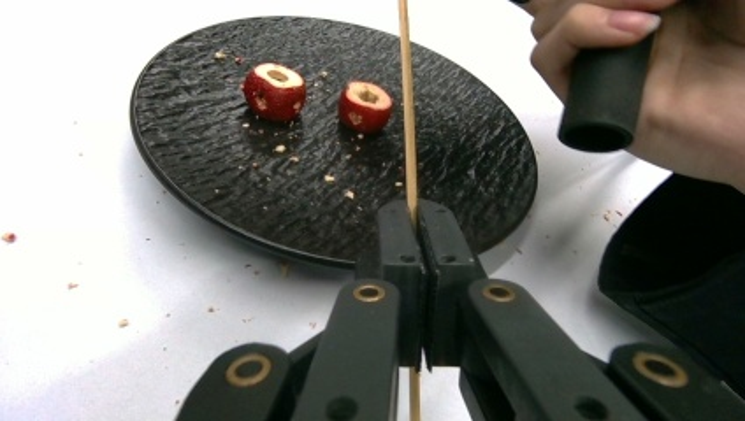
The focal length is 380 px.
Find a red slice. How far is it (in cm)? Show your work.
Location: (273, 83)
Edge pixels: (245, 78), (302, 106)
Size in pixels = √((302 − 245)² + (106 − 78)²) = 64 px
Physical size ≈ 3.0 cm
Distance = focal length × physical size / size in pixels = 380 × 3.0 / 64 = 17.8 cm
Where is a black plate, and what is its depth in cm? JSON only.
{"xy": [264, 195], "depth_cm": 15.8}
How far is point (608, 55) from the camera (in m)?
0.126
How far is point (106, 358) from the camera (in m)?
0.118
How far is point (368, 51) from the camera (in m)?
0.266
